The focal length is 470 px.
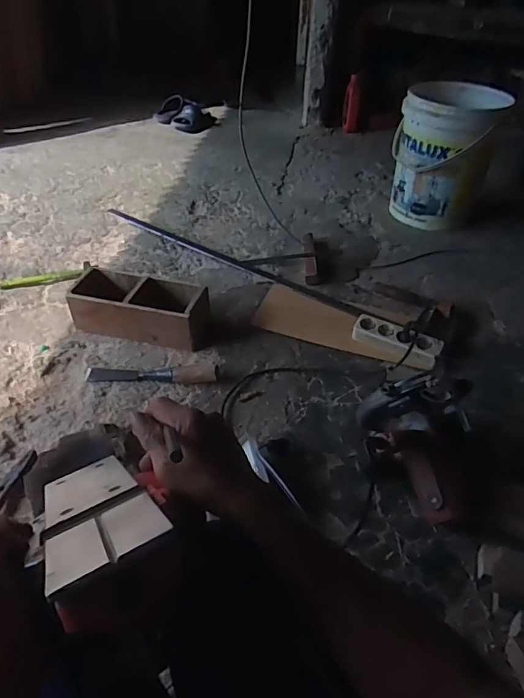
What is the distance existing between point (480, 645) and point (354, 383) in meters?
0.517

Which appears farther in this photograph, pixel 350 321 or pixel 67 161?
pixel 67 161

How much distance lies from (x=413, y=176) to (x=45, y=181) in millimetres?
1273

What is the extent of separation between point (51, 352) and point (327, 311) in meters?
0.648

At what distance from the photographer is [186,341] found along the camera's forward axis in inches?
41.49

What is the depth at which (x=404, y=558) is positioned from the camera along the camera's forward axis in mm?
734

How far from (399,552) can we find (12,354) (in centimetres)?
90.9

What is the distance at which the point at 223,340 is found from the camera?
108.3 centimetres

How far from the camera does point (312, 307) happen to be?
1.172 m

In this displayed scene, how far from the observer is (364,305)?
1202 millimetres

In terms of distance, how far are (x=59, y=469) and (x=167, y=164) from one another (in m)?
1.418

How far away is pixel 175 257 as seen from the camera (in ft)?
4.559

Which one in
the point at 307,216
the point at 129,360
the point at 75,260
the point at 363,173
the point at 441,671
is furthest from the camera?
the point at 363,173

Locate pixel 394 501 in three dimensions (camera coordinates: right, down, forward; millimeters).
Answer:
(226, 260, 797)

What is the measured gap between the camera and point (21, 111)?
2.206 m

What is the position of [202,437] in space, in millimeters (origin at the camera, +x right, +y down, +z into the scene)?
(-50, 75, 401)

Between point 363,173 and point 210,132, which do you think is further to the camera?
point 210,132

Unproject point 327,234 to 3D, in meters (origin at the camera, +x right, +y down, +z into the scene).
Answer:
(0.200, -0.346, 1.443)

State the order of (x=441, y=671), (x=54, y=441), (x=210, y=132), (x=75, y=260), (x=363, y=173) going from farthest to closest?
(x=210, y=132), (x=363, y=173), (x=75, y=260), (x=54, y=441), (x=441, y=671)

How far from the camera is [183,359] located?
105.9cm

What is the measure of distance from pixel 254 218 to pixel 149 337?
66.6 cm

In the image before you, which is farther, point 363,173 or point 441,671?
point 363,173

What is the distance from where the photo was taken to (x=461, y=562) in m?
0.722
